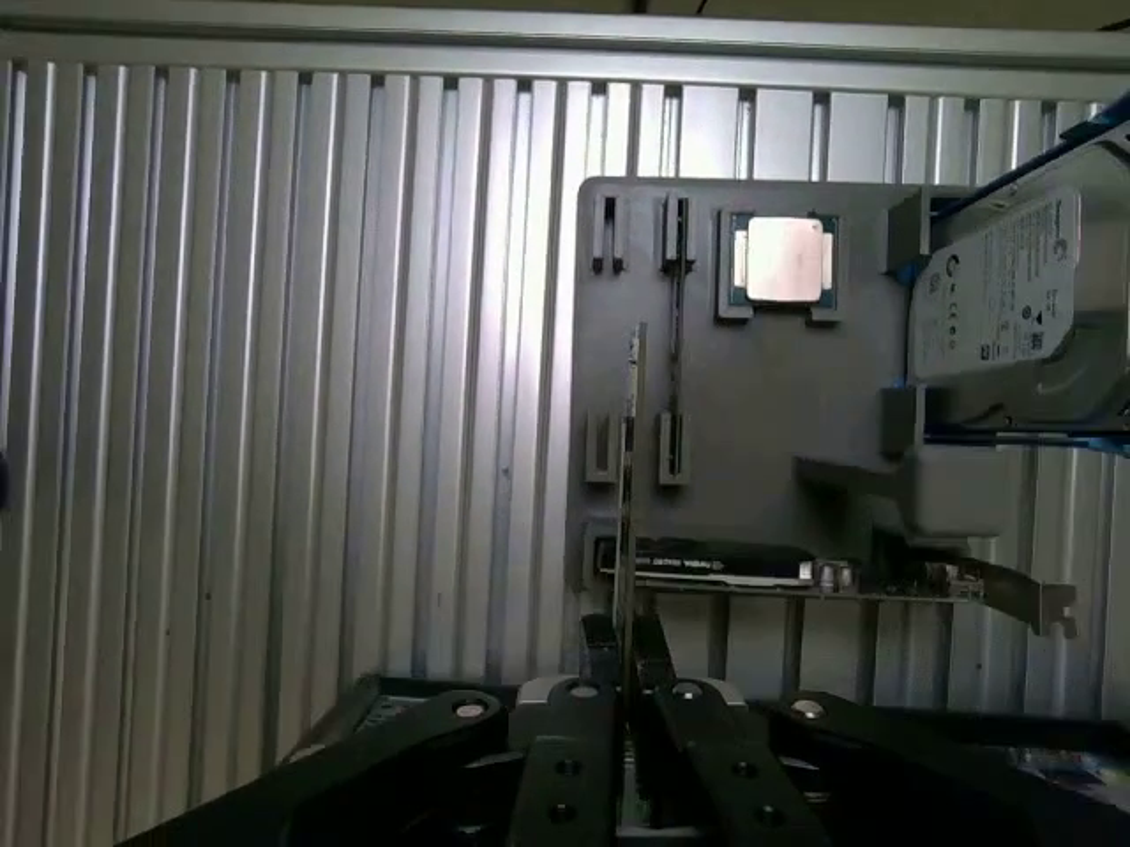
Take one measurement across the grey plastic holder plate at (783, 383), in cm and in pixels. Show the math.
Physical size ≈ 15.8 cm
Opposite edges: (572, 379), (879, 388)
Size in pixels = sqrt((879 - 572)^2 + (388 - 379)^2) = 307 px
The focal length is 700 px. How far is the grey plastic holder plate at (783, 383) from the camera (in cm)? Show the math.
Depth = focal length * physical size / size in pixels = 700 * 15.8 / 307 = 36.0 cm
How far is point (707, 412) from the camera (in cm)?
35.9
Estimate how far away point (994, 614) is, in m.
0.364
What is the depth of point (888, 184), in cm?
35.8
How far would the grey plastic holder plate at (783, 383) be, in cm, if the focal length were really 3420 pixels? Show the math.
Depth = focal length * physical size / size in pixels = 3420 * 15.8 / 307 = 176.0 cm
